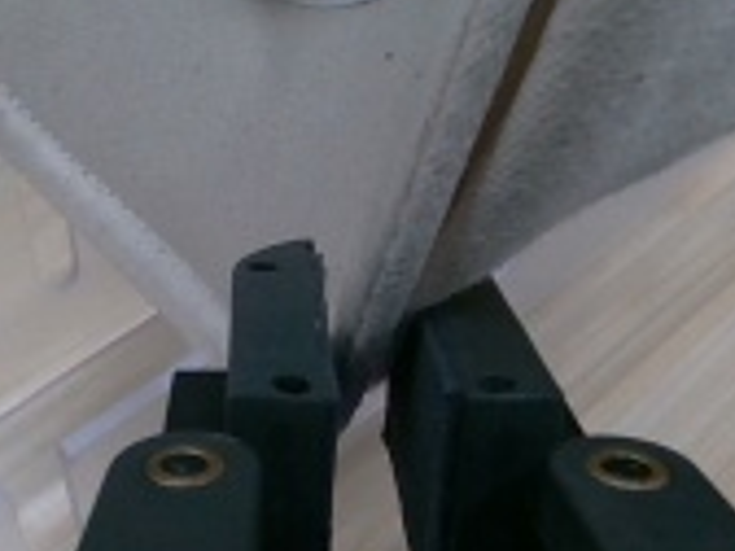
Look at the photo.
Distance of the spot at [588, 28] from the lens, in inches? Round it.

3 inches.

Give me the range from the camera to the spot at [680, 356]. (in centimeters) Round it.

24 centimeters.

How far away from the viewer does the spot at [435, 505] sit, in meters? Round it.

0.09 meters.

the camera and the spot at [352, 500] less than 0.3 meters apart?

Yes.

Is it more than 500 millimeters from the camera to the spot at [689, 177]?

No.

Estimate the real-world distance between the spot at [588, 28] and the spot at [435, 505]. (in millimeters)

44 millimeters.

